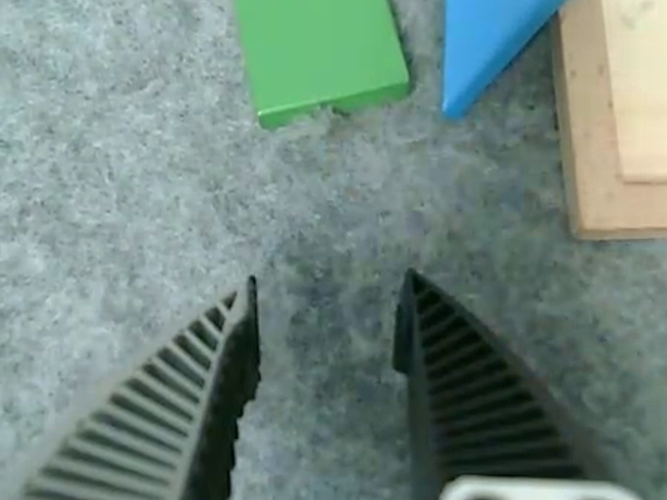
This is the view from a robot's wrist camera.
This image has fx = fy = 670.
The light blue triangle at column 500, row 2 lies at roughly 14.5 centimeters from the camera.
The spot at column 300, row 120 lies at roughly 15.6 centimeters from the camera.
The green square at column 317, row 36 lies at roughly 15.2 centimeters from the camera.
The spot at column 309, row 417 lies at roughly 14.8 centimeters from the camera.
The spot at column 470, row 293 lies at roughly 15.0 centimeters from the camera.
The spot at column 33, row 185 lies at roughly 16.3 centimeters from the camera.
